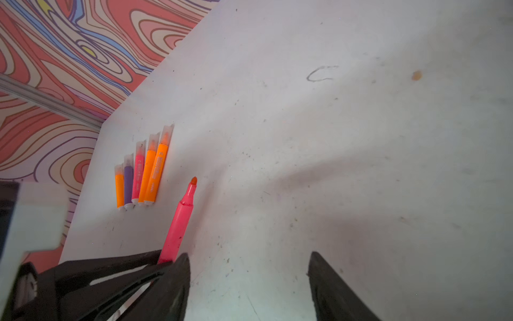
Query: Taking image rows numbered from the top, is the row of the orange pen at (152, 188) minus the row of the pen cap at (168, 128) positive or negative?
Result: positive
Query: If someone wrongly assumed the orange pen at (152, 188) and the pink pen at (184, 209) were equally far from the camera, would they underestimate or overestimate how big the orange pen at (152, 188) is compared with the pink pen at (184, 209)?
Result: underestimate
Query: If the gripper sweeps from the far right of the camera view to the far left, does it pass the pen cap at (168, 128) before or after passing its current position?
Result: after
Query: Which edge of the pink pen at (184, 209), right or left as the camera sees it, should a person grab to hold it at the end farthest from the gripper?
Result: left
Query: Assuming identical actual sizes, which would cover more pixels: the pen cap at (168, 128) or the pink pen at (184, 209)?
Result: the pink pen
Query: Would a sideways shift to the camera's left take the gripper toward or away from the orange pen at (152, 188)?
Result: toward
